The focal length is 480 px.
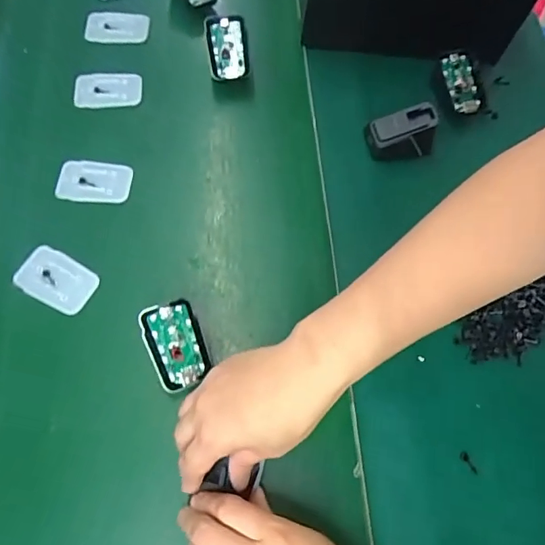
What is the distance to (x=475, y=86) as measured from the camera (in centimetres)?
50.4

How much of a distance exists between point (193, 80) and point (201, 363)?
0.393 meters

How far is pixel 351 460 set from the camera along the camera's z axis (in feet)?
1.293

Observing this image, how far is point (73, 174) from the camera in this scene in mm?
467

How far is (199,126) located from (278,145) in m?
0.189

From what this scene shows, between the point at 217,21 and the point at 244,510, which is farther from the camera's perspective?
the point at 217,21

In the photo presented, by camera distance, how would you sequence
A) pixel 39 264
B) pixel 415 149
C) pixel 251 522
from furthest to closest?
1. pixel 415 149
2. pixel 39 264
3. pixel 251 522

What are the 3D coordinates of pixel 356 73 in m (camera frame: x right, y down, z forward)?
(0.093, -0.219, 0.527)

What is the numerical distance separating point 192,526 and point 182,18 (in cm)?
52.9

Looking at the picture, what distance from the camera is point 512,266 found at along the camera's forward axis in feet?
0.918

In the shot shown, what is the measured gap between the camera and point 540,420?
40.2 centimetres

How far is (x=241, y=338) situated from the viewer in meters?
0.417

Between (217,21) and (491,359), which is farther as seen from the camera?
(217,21)

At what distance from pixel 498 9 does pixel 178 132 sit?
40.9cm

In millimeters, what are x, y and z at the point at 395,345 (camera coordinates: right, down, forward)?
(72, 43, 279)

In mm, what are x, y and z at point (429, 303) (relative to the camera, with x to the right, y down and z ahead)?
(91, 18, 278)

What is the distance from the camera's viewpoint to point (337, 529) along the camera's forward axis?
0.366 m

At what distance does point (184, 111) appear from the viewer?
2.123 feet

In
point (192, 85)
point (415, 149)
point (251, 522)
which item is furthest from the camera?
point (192, 85)

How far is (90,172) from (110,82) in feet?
0.365

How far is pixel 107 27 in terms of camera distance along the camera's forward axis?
1.775 feet

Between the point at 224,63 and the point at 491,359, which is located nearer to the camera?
the point at 491,359

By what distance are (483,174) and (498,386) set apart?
0.204m
